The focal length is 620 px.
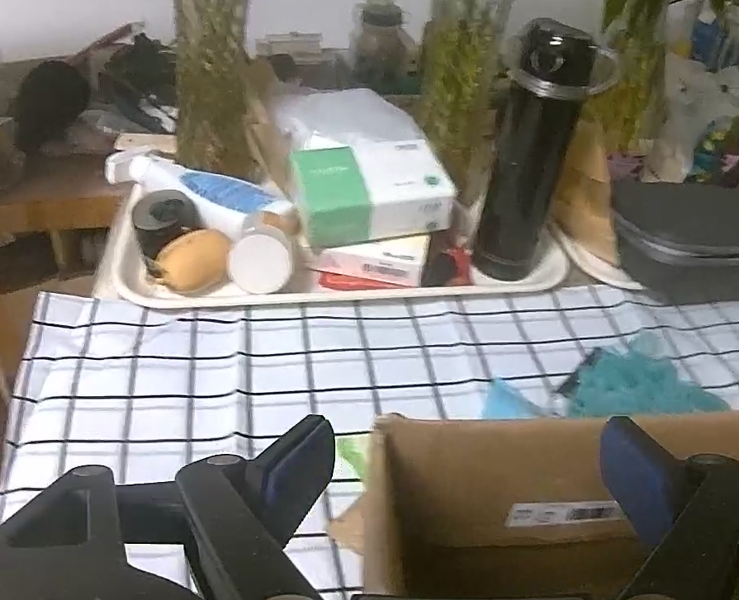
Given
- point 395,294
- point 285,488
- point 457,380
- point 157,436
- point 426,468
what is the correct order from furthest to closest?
point 395,294 → point 457,380 → point 157,436 → point 426,468 → point 285,488

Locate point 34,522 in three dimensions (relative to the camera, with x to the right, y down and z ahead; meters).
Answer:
(-0.054, 0.034, 0.081)

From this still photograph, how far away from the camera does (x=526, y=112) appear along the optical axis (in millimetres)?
489

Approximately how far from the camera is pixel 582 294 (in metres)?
0.58

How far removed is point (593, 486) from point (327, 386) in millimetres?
251

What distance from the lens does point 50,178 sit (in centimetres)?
81.7

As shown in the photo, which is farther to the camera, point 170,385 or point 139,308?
point 139,308

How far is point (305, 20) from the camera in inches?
40.86

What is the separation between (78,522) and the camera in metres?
0.09

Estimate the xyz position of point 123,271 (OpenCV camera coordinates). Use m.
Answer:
(-0.225, -0.025, 0.525)

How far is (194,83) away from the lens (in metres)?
0.58

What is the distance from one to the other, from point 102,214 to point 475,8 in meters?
0.58

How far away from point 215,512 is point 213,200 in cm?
51.4

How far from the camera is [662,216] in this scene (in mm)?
566

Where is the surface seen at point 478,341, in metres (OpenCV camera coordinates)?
(0.093, 0.035, 0.518)

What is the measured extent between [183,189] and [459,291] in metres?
0.29

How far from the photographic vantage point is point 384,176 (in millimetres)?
539

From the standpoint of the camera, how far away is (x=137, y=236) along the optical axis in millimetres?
541

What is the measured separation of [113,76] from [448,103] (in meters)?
0.51

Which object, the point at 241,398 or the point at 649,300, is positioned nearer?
the point at 241,398

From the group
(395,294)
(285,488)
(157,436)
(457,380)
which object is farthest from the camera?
(395,294)

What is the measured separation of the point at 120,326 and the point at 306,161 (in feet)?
0.72

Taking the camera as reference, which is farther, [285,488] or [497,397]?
[497,397]
